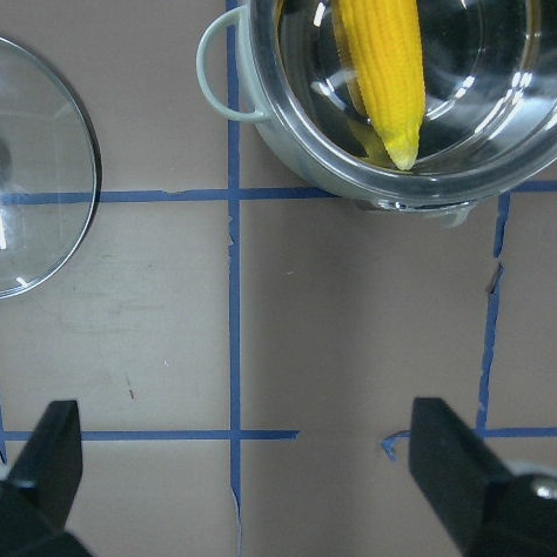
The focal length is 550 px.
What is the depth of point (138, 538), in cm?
57.1
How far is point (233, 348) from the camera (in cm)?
52.2
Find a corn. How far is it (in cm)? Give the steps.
Location: (382, 71)
Endpoints: (358, 87), (424, 78)
Size in the image = sqrt((424 - 358)**2 + (87 - 78)**2) = 67 px
Real size ~ 4.5 cm
Depth = focal length * real size / size in the image = 550 * 4.5 / 67 = 36.9 cm
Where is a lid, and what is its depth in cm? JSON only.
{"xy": [20, 223], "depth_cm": 50.3}
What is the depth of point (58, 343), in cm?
52.8
